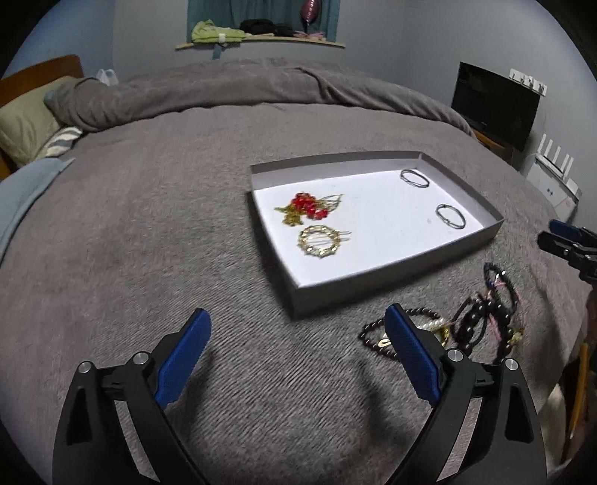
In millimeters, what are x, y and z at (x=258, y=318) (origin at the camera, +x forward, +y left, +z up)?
(158, 29, -51)

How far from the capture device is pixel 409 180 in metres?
0.32

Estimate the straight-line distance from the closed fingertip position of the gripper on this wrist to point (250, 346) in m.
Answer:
0.05

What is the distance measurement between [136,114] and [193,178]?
1.940 ft

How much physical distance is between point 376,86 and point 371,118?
24.2 centimetres

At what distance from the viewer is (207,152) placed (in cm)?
35.6

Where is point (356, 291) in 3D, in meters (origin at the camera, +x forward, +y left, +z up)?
(0.162, -0.042, -0.032)

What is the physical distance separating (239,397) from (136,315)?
0.11 meters

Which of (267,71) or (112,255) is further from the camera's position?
(267,71)

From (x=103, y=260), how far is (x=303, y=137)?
0.40 m

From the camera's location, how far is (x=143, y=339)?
0.425ft

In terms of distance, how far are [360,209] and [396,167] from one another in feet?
0.47

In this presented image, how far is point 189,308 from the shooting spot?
15.5 centimetres

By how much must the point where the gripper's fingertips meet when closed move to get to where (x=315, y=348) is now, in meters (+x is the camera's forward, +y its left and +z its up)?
(0.013, -0.011, -0.033)

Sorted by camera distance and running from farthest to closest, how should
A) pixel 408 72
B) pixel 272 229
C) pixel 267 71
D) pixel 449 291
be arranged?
pixel 408 72
pixel 267 71
pixel 272 229
pixel 449 291

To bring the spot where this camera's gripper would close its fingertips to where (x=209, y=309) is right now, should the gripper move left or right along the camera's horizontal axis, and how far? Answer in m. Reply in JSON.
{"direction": "left", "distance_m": 0.066}

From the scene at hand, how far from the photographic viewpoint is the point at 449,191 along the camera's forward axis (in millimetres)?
296

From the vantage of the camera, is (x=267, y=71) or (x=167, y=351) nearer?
(x=167, y=351)

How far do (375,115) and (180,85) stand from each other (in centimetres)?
65.6

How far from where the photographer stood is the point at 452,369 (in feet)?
0.20

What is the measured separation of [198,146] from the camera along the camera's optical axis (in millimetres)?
378

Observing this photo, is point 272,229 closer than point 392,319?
No

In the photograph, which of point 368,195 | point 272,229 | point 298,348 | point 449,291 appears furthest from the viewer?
point 368,195

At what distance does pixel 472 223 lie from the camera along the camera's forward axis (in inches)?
9.86

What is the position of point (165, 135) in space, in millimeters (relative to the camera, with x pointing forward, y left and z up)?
(431, 316, 264)

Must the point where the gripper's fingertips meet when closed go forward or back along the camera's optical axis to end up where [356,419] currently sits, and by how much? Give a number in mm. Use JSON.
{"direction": "back", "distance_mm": 24}

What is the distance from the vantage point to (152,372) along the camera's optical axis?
6.0cm
